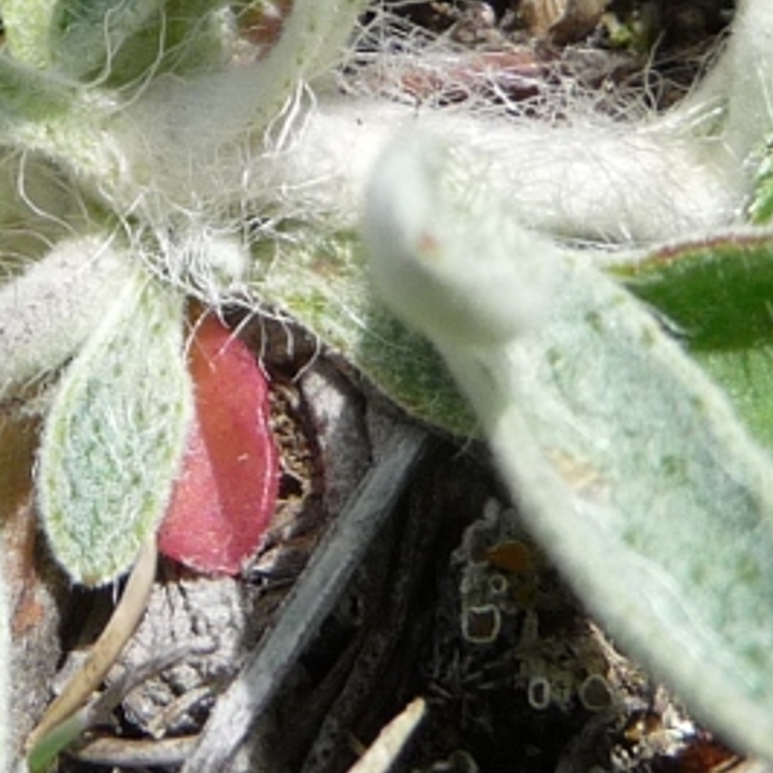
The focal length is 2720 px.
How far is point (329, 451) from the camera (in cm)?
11.9
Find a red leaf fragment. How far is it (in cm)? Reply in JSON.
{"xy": [222, 457], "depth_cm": 11.7}
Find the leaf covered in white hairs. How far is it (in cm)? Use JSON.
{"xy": [626, 466], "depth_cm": 9.9}
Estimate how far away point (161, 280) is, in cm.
12.0
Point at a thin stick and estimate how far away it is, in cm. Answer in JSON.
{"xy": [292, 629], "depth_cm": 11.4}
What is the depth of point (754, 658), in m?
0.09
